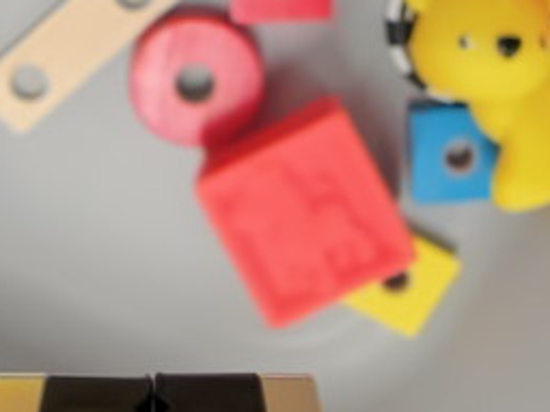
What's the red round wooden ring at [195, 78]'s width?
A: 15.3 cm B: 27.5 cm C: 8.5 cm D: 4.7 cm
D
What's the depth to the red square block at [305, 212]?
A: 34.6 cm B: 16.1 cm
A
